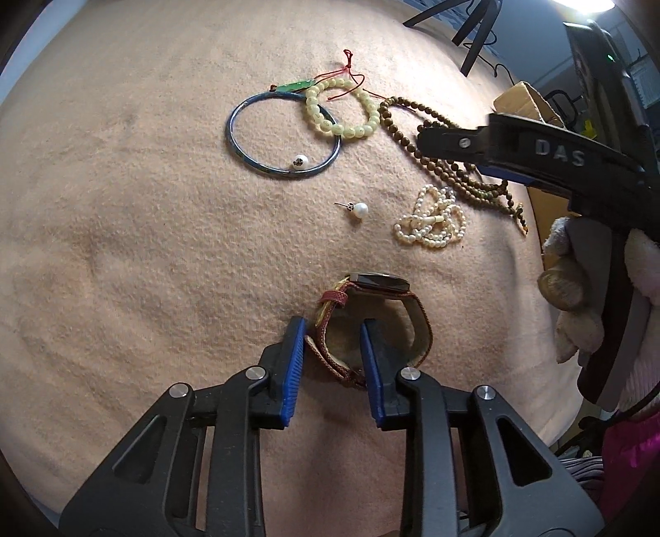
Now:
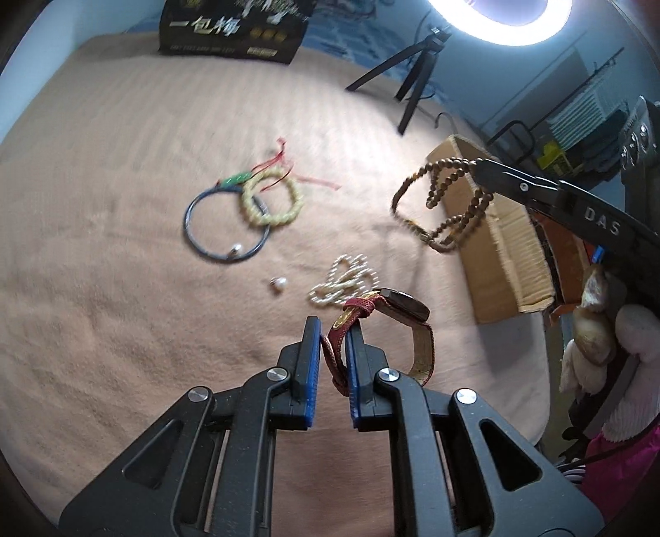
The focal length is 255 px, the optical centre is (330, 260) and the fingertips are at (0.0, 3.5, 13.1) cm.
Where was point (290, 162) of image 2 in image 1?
[359, 76]
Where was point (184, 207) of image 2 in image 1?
[227, 111]
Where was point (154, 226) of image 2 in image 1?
[185, 135]
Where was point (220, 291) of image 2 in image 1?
[277, 215]
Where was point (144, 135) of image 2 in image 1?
[173, 46]
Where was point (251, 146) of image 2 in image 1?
[309, 56]
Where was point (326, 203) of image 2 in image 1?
[405, 122]
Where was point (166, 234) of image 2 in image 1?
[200, 143]
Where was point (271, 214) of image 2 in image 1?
[343, 125]
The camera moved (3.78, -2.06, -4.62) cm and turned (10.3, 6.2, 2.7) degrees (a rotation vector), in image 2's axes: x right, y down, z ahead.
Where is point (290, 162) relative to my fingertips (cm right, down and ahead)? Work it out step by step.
Same point in image 1: (359, 76)
Lens distortion: too large to triangulate
Estimated depth: about 24.4 cm
Right of the camera: about -4.1 cm
Down from the camera: about -10.0 cm
Offset = (right, down, depth) - fingertips = (-4.1, -10.0, 24.4) - (0.0, 3.5, 13.1) = (-4.1, -13.5, 11.3) cm
Would the fingertips close on that exact spot? no
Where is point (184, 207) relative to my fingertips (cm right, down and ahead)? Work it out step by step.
Same point in image 1: (227, 111)
Lens distortion: too large to triangulate
Estimated depth: about 18.2 cm
Right of the camera: about -12.1 cm
Down from the camera: about -4.4 cm
Offset = (right, down, depth) - fingertips = (-12.1, -4.4, 18.2) - (0.0, 3.5, 13.1) = (-12.1, -7.9, 5.1) cm
Would the fingertips close on that exact spot? no
